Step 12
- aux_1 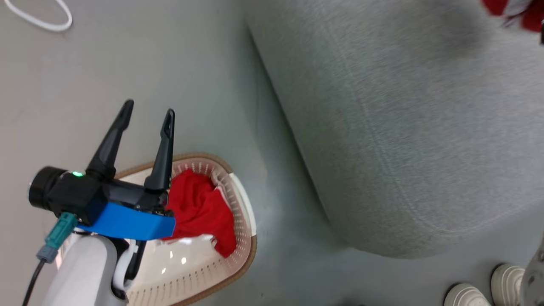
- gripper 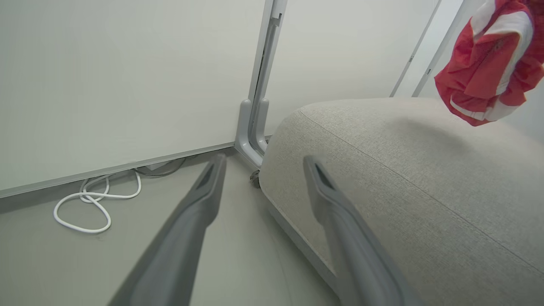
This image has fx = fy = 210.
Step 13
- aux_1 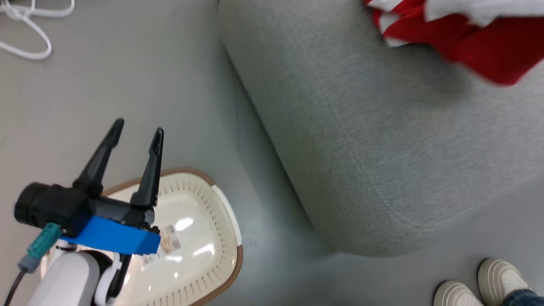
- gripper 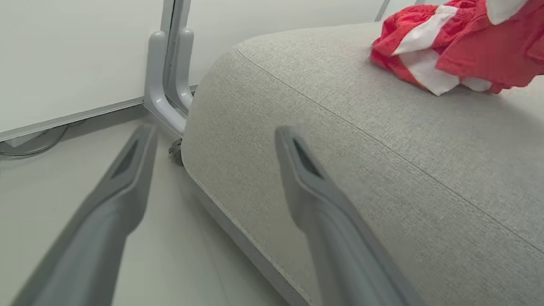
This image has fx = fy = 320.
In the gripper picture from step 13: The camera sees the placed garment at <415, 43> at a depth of 372 millimetres.
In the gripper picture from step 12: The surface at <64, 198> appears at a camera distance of 500 millimetres.
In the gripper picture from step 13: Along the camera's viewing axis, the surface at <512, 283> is 281 millimetres out.
